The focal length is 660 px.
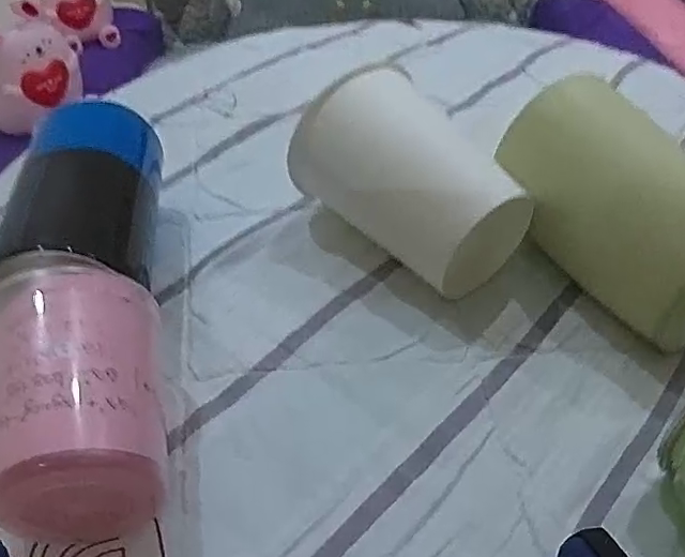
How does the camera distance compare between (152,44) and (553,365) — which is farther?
(152,44)

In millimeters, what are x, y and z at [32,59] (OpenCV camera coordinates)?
(-323, -242, 623)

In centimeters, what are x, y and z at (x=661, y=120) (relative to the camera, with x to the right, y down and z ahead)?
(20.9, -10.6, 38.8)

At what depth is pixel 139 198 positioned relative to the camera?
0.828 feet

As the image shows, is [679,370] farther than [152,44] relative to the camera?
No

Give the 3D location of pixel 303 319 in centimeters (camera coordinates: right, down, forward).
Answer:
(-1.5, 1.6, 26.1)

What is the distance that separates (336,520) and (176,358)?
0.091 metres

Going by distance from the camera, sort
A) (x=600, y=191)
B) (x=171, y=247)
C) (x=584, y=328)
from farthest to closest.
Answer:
(x=171, y=247), (x=584, y=328), (x=600, y=191)

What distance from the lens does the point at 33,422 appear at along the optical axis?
160 millimetres

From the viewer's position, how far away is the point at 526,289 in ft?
0.902

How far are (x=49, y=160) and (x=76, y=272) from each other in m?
0.074

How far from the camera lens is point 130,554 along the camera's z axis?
7.24 inches

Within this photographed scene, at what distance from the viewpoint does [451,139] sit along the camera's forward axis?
258 millimetres

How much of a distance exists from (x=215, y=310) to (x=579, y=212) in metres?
0.150

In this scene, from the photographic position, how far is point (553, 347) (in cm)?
25.1

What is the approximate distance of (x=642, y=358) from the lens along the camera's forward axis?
247 mm

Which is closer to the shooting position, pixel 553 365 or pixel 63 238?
pixel 63 238

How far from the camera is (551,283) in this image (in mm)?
277

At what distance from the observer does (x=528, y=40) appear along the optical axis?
474mm

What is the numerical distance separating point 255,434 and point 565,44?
39.9 centimetres

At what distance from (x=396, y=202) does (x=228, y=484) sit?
122 mm

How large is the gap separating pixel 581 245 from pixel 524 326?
0.040m

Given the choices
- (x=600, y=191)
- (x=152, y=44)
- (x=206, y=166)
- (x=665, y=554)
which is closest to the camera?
(x=665, y=554)
